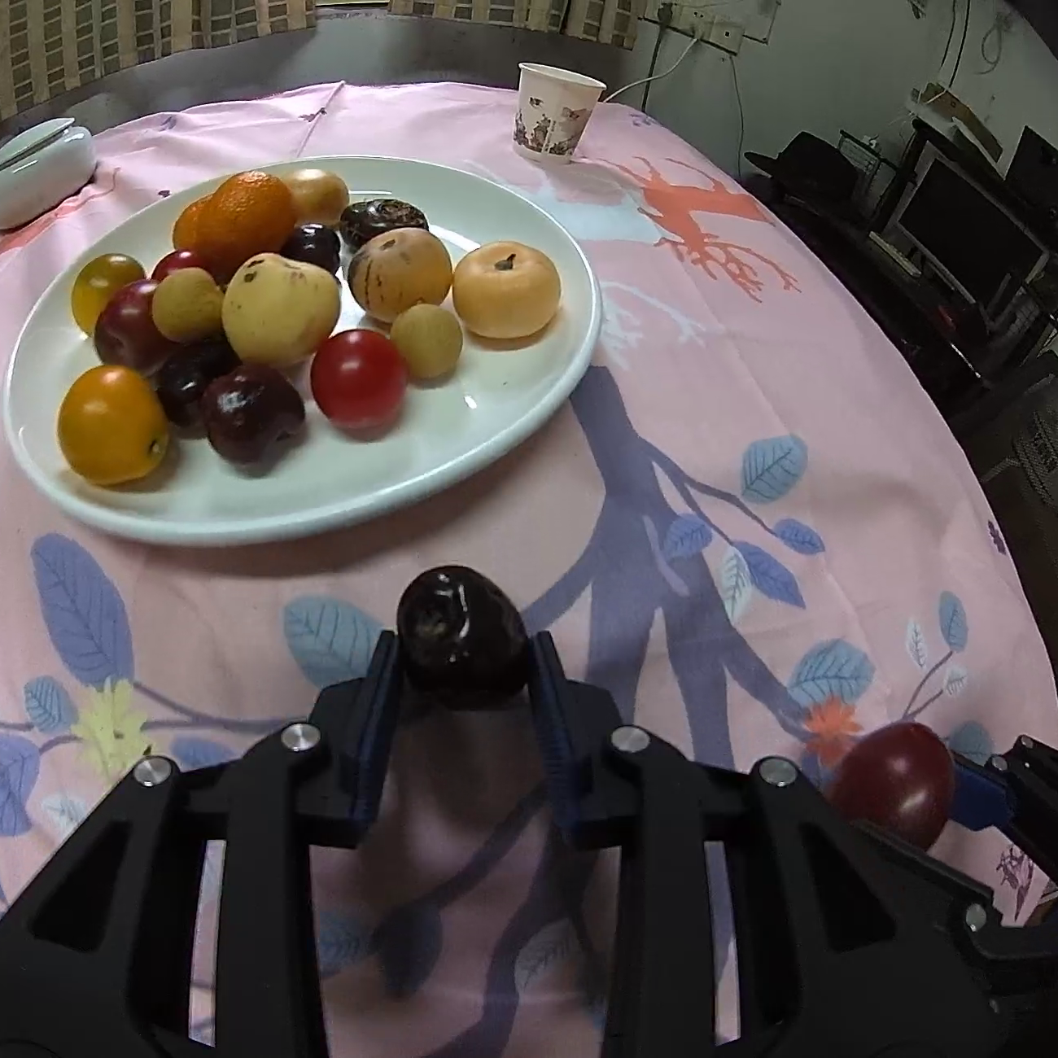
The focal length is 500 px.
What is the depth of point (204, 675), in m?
0.123
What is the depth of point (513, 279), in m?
0.172
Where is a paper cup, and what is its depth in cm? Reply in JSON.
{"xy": [557, 115], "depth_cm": 29.5}
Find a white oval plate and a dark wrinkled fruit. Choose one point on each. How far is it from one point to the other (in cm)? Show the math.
White oval plate: pixel (529, 408), depth: about 14.0 cm
Dark wrinkled fruit: pixel (460, 636), depth: about 10.8 cm
Gap in the image plane: about 6.0 cm
Depth gap = 14.0 - 10.8 = 3.2 cm
Distance = sqrt(gap in the image plane^2 + depth gap^2) = sqrt(6.0^2 + 3.2^2) = 6.8 cm
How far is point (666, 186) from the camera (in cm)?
32.0
